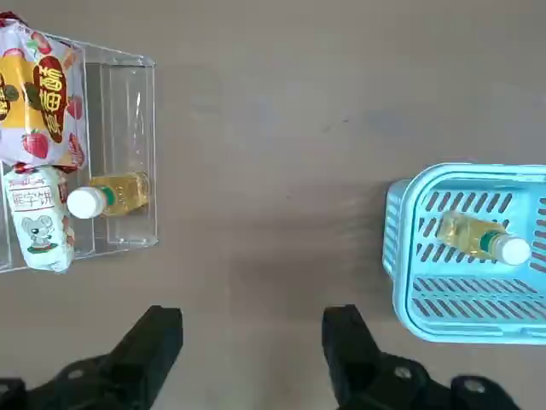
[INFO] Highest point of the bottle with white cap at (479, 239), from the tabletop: 162 mm
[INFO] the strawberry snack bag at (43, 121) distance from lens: 409 mm
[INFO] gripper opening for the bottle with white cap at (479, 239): 58 mm
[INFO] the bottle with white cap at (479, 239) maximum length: 152 mm
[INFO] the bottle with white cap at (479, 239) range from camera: 479 mm
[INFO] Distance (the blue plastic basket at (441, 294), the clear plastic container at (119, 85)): 632 mm
